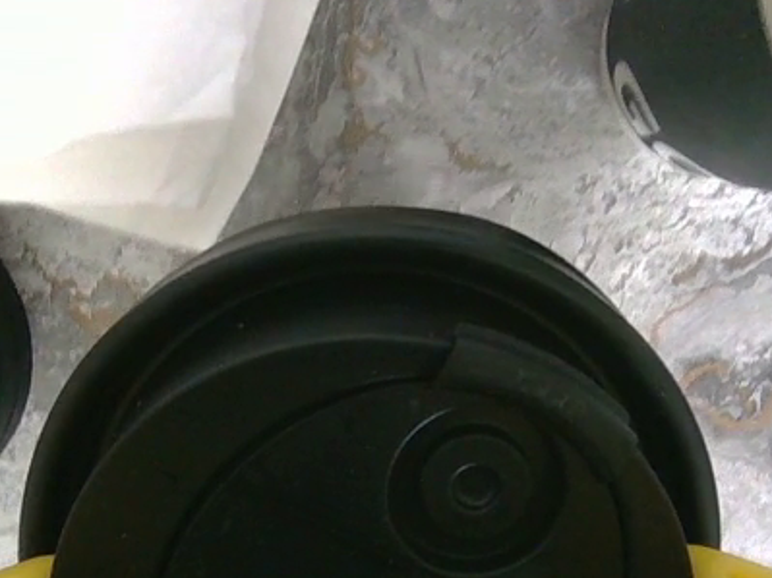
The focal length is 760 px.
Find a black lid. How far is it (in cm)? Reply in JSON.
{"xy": [370, 538], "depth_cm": 7.9}
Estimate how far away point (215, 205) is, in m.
0.114
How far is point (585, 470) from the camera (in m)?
0.078
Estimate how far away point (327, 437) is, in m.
0.077
